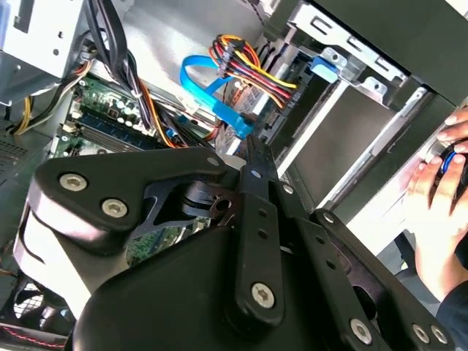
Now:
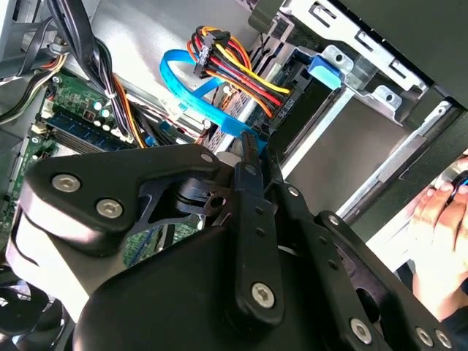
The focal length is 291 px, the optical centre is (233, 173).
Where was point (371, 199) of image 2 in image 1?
[366, 170]
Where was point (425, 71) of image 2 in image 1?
[403, 65]
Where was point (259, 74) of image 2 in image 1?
[268, 71]
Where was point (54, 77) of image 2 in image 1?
[81, 81]
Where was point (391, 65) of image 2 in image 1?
[377, 61]
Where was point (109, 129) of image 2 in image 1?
[131, 124]
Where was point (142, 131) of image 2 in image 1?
[163, 125]
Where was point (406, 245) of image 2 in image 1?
[403, 216]
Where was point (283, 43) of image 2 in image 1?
[287, 44]
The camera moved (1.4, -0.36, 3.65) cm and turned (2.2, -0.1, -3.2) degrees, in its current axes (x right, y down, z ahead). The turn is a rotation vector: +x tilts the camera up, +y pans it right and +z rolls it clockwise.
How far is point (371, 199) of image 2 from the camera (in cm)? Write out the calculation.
Match in image 1: (366, 170)
Lens distortion: small
Corrected for the turn = (366, 170) rotated by (-2.2, 0.1, 3.2) degrees = (366, 189)
Disparity in y = 189 − 199 = -10 px
Pixels from centre = 189 − 173 = 16 px
Depth = (focal length × move down − pixels from centre × move ahead) / disparity = (291 × (-0.36) − 16 × 3.65) / (-10) = (-104.76 − 58.4) / (-10) = -163.16 / (-10) = 16.3 cm
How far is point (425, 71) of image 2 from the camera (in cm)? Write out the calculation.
Match in image 1: (403, 65)
Lens distortion: small
Corrected for the turn = (403, 65) rotated by (-2.2, 0.1, 3.2) degrees = (407, 87)
Disparity in x = 407 − 425 = -18 px
Pixels from centre = 407 − 233 = 174 px
Depth = (focal length × move right − pixels from centre × move ahead) / disparity = (291 × 1.4 − 174 × 3.65) / (-18) = (407.4 − 635.1) / (-18) = -227.7 / (-18) = 12.6 cm
